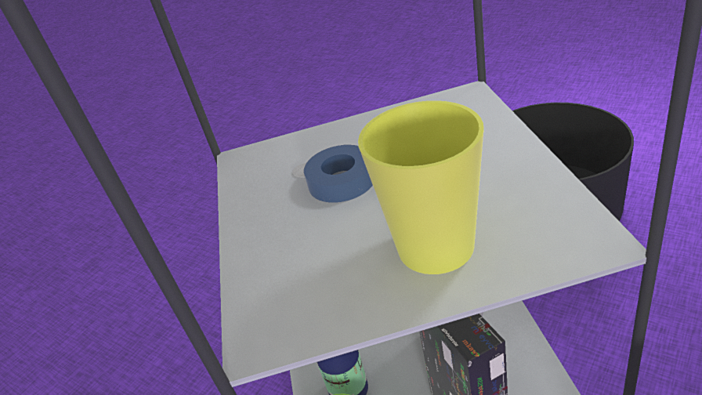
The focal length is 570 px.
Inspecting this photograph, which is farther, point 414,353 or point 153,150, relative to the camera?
point 153,150

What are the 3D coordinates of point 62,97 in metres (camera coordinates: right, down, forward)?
(-0.124, -0.043, 0.245)

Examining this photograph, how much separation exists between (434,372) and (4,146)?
4.217ft

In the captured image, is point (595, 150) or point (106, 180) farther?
point (595, 150)

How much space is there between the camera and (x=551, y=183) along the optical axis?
1.549 feet

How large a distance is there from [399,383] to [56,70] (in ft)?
1.74

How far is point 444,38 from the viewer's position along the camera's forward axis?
140.4 centimetres

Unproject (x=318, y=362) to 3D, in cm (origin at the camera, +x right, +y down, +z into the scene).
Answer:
(-3.5, 17.8, 61.7)

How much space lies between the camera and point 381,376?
67.2 centimetres

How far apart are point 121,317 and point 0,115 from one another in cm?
104.3

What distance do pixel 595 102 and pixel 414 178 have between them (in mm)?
830

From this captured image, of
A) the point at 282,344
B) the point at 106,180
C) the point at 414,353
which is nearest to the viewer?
the point at 106,180

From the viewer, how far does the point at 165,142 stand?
125.9 centimetres

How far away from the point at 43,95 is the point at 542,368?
1.55 meters

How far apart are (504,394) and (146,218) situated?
2.433ft

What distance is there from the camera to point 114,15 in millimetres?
2152

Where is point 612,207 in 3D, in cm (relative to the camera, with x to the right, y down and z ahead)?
(34.8, 1.3, 76.2)

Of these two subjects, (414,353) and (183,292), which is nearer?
(414,353)

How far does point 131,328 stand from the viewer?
0.82 metres

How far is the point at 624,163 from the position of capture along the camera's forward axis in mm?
730

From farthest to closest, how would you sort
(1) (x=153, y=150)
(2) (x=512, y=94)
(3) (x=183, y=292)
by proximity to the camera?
1. (1) (x=153, y=150)
2. (2) (x=512, y=94)
3. (3) (x=183, y=292)

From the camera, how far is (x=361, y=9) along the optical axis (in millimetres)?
1685

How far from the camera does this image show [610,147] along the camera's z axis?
836mm
